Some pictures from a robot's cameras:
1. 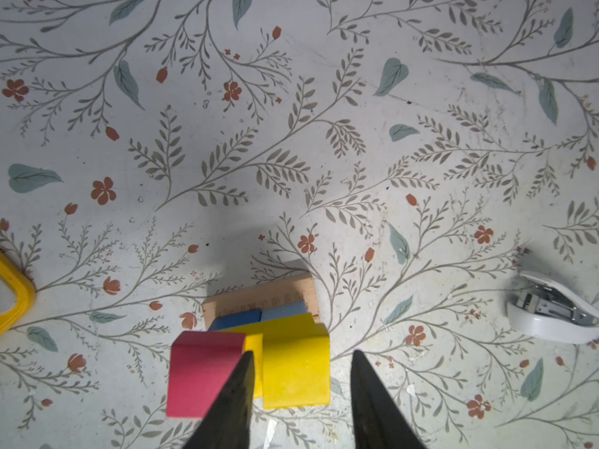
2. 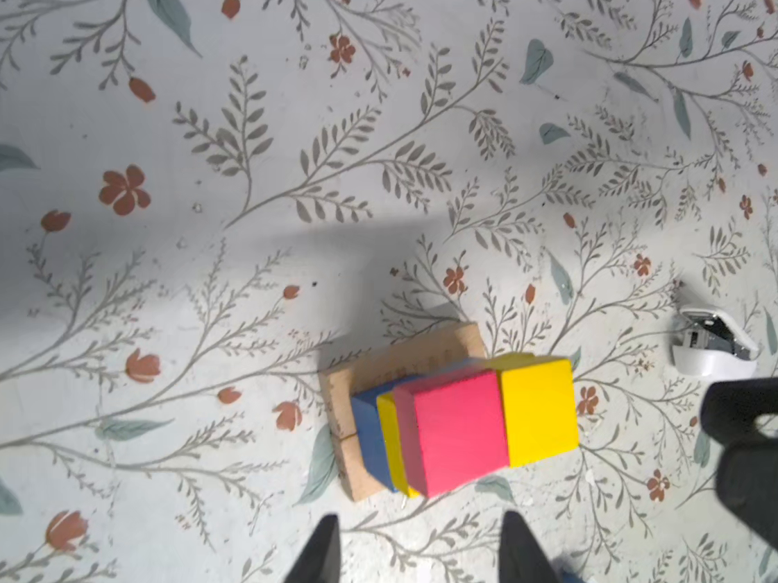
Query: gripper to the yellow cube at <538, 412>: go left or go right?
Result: right
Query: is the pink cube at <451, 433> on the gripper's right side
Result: yes
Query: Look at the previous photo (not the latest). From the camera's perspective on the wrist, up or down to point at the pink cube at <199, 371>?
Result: down
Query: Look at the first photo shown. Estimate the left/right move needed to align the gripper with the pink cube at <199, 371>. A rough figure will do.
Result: left 0.04 metres
